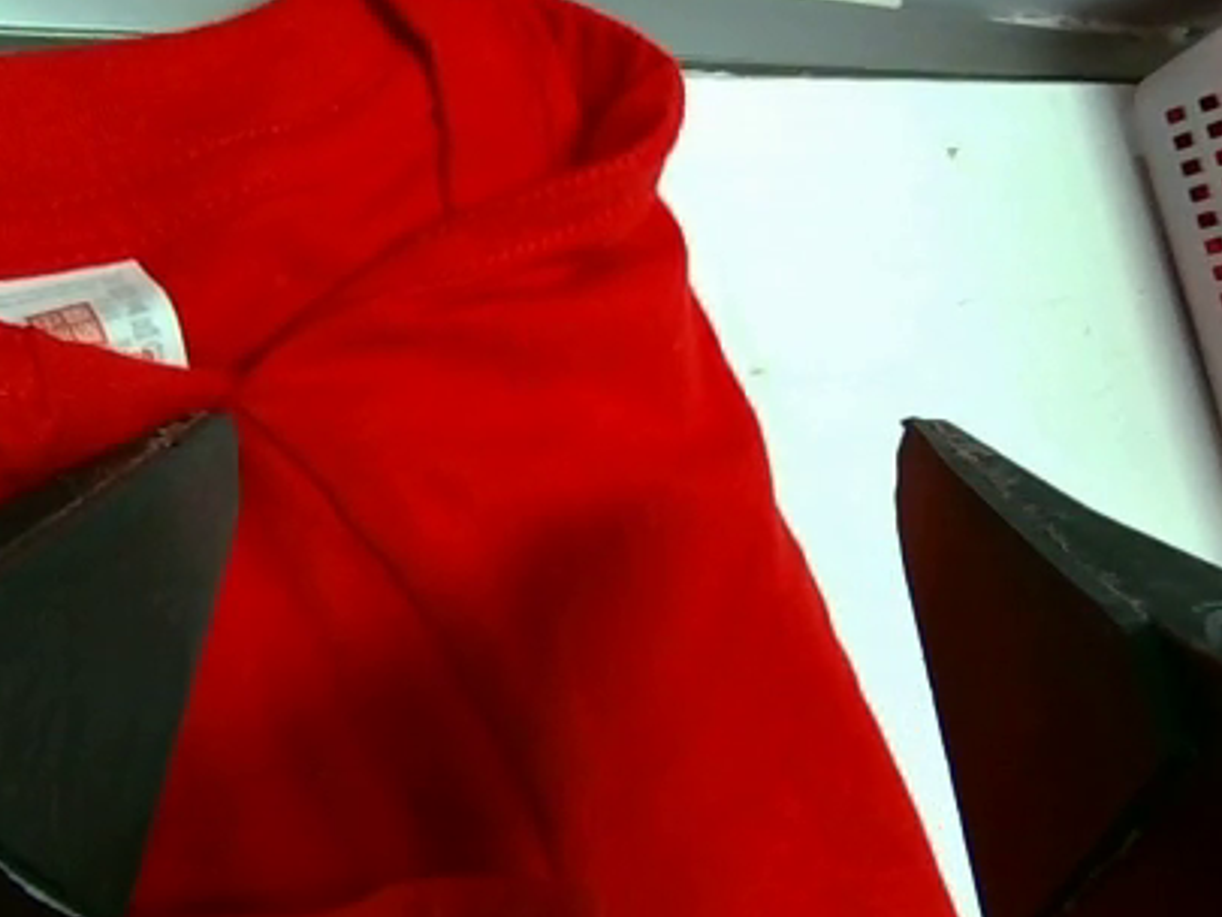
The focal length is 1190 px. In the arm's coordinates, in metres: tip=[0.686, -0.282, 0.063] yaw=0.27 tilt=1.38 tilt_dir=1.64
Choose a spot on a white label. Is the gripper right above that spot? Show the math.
White label: pixel (67, 312)
Spot straight below the gripper: (373, 496)
Offset right in the image ≈ -0.046 m
Offset up in the image ≈ 0.018 m
Image right, in the arm's axes = (cos(yaw), sin(yaw)) = (cos(0.27), sin(0.27)) = (0.964, 0.267)
Image up, in the arm's axes = (-sin(yaw), cos(yaw)) = (-0.267, 0.964)
Move = offset right · image right + offset up · image up = -0.046 · (0.964, 0.267) + 0.018 · (-0.267, 0.964) = (-0.049, 0.005) m
New position = tip + move = (0.686, -0.282) + (-0.049, 0.005) = (0.637, -0.277) m
Distance to move = √((-0.049)² + 0.005²) = 0.049 m
Lined up (within 0.02 m)? 0.049 ≥ 0.02, so no
